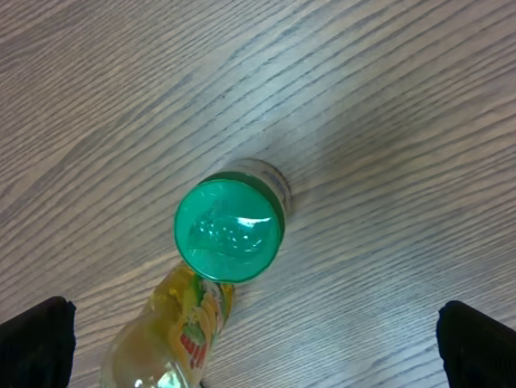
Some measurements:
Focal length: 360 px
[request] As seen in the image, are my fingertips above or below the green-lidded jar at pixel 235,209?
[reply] below
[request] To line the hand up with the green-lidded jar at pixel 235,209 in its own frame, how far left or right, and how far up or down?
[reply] 0.018 meters left, then 0.029 meters down
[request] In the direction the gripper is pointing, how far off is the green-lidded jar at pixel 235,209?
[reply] 0.112 meters
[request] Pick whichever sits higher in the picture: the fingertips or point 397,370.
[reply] the fingertips
